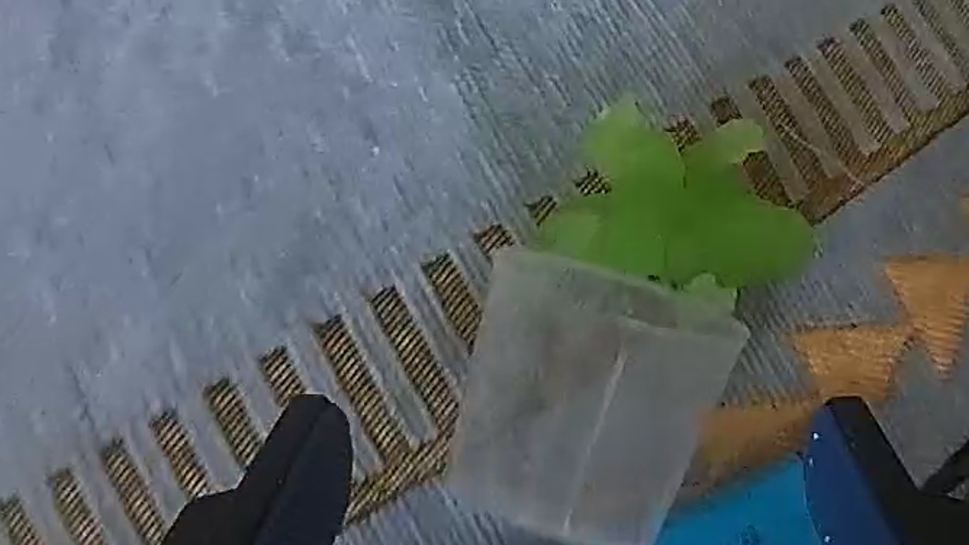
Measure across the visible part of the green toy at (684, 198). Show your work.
Real size ≈ 3.8 cm
Endpoints: (593, 168), (813, 241)
Apparent size = √((813 - 593)² + (241 - 168)²) = 232 px
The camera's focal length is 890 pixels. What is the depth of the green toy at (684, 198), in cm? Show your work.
Depth = focal length × real size / apparent size = 890 × 3.8 / 232 = 14.6 cm
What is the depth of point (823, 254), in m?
0.162
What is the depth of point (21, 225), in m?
0.129
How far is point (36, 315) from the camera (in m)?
0.125
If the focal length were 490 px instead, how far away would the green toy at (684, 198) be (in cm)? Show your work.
Depth = focal length × real size / apparent size = 490 × 3.8 / 232 = 8.0 cm
